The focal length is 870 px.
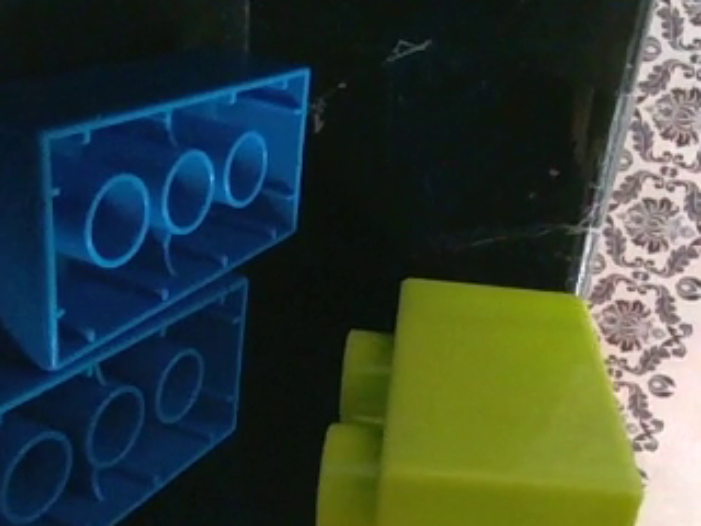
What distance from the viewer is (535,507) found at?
0.062 meters

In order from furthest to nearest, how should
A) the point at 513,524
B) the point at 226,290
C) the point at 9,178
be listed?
1. the point at 226,290
2. the point at 9,178
3. the point at 513,524

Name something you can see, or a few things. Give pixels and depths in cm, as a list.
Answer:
- green brick [483, 520]: 6.3 cm

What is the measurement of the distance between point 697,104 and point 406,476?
42.9cm

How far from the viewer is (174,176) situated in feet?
0.447

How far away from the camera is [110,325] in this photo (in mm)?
122

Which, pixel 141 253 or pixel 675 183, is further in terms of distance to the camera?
pixel 675 183

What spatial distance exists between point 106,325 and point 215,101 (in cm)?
4.4

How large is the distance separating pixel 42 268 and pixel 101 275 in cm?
2.0

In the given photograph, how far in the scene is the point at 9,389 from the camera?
11.0cm

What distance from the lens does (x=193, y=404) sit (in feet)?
0.522

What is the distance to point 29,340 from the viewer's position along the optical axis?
0.113 m

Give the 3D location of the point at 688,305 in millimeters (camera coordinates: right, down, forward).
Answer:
(187, 23, 460)

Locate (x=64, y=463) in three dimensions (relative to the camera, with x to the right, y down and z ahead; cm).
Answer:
(-4.0, 2.8, 12.5)

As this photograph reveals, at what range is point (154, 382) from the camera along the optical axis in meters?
0.140

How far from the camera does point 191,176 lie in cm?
13.7

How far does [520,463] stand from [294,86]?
0.340 ft

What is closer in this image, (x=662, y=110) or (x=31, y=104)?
(x=31, y=104)
